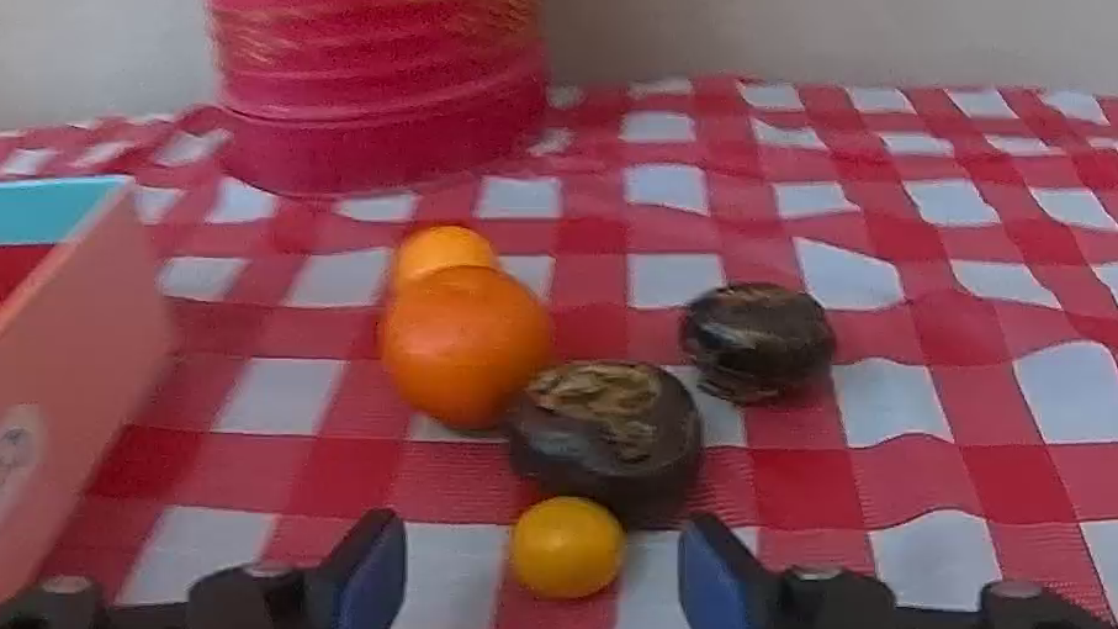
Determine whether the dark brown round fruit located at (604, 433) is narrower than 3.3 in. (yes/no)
Yes.
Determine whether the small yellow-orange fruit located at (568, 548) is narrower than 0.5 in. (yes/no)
No.
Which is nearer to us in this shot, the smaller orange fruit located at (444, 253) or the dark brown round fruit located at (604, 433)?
That's the dark brown round fruit.
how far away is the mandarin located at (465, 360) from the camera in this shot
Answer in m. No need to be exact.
Looks like 0.21 m.
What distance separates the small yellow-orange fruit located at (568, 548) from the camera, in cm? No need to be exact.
Estimated at 18 cm.
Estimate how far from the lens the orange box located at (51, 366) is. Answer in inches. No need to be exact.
The orange box located at (51, 366) sits about 8 in away.
